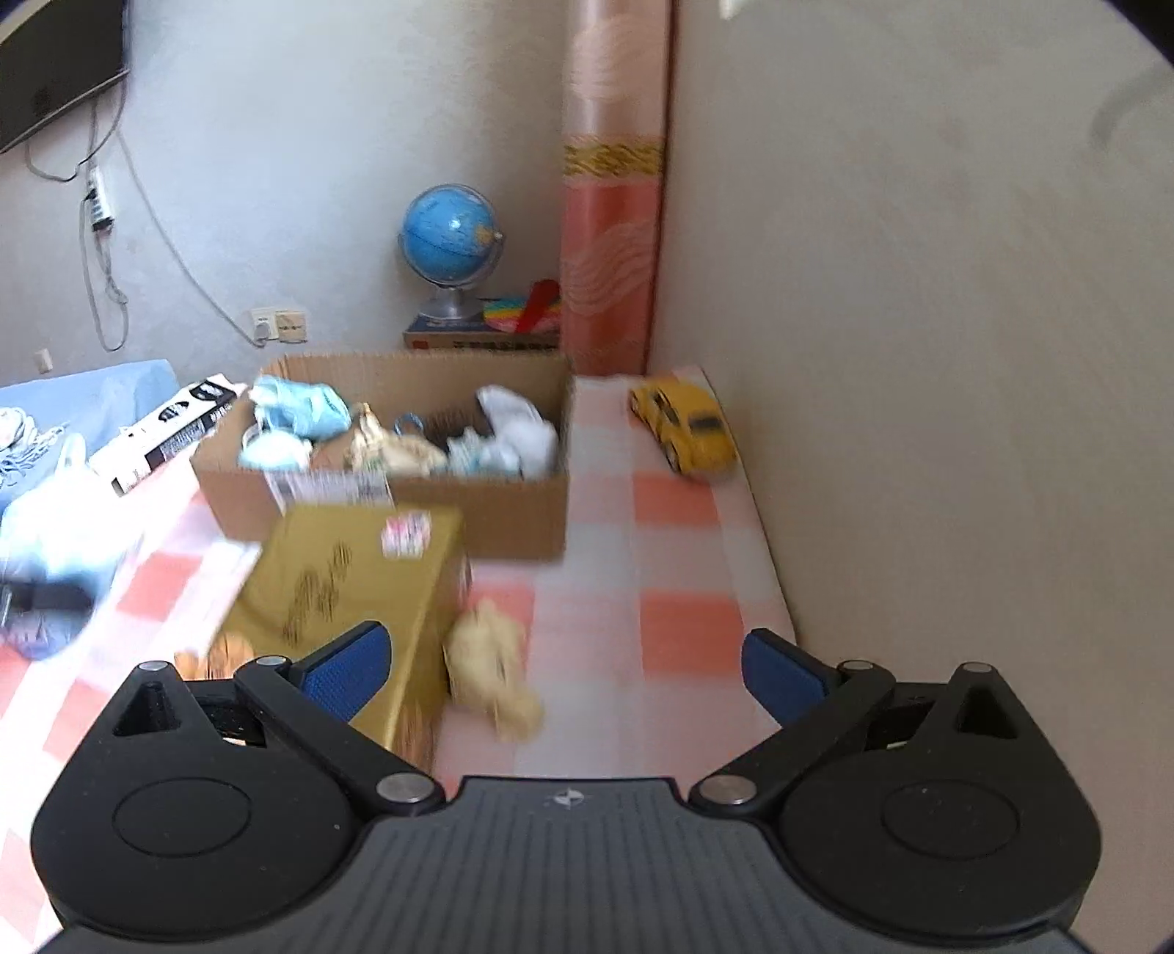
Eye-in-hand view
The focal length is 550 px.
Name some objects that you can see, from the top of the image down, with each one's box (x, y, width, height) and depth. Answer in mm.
- pink curtain: [561, 0, 110, 375], 597 mm
- blue globe: [401, 185, 100, 102], 949 mm
- brown cardboard box: [403, 317, 157, 35], 1042 mm
- brown cardboard box: [192, 351, 381, 209], 282 mm
- yellow toy car: [630, 378, 107, 98], 370 mm
- beige figurine: [347, 404, 100, 72], 333 mm
- brown cardboard box: [221, 506, 247, 265], 217 mm
- beige figurine: [444, 600, 100, 141], 230 mm
- beige figurine: [175, 633, 81, 48], 182 mm

